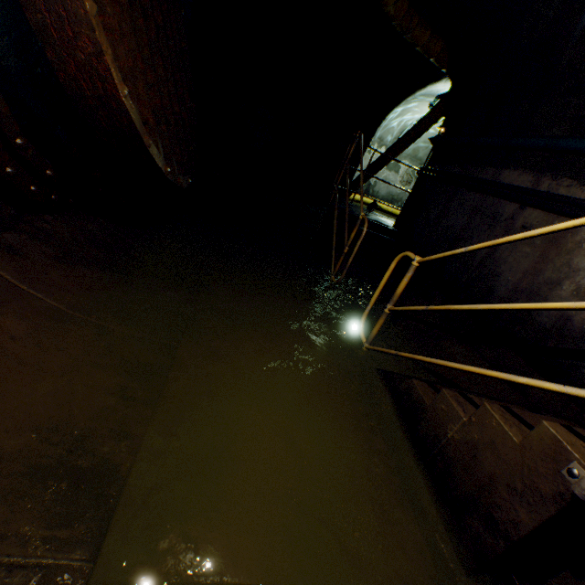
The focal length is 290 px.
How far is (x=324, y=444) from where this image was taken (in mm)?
2012

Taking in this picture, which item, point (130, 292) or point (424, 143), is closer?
point (130, 292)

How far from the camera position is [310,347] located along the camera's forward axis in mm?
2957

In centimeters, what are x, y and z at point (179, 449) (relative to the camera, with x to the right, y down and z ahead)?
(-63, 88, 164)

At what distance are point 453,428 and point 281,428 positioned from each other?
108 cm

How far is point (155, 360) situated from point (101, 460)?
68cm

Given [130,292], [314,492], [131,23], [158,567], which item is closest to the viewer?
[158,567]

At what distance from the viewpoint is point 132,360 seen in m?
1.87

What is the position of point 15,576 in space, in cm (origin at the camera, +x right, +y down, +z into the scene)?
(-91, 93, 96)

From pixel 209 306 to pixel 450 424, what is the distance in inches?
88.0

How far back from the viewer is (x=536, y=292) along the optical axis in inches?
114

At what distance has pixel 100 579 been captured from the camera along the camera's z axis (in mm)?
1116

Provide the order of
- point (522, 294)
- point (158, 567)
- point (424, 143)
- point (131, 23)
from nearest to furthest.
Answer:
point (158, 567), point (131, 23), point (522, 294), point (424, 143)

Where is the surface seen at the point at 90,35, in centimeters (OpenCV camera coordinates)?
(-93, -119, 135)

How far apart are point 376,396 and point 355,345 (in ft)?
2.18

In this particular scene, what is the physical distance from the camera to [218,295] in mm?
3176

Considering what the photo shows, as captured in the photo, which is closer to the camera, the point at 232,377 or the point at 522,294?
the point at 232,377

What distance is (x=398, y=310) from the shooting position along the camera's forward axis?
8.42 feet

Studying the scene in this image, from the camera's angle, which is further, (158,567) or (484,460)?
(484,460)

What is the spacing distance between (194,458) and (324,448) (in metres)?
0.86

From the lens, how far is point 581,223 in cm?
139

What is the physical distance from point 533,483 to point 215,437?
5.31ft

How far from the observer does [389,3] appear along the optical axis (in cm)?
530
